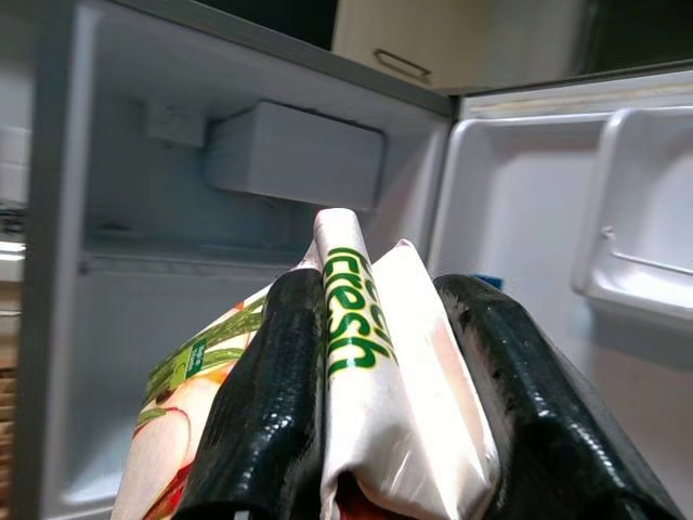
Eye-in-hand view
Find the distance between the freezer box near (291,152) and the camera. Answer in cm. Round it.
Looks like 51 centimeters.
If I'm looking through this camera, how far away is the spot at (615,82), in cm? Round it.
Somewhere near 34 centimeters.
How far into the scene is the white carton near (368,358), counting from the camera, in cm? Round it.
The camera is 7 centimeters from the white carton near (368,358).
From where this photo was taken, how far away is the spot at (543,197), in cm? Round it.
I'd estimate 38 centimeters.
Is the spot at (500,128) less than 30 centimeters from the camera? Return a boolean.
false
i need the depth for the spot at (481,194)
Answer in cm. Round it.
It's roughly 43 centimeters from the lens.
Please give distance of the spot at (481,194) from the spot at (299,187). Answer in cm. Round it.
approx 21 centimeters
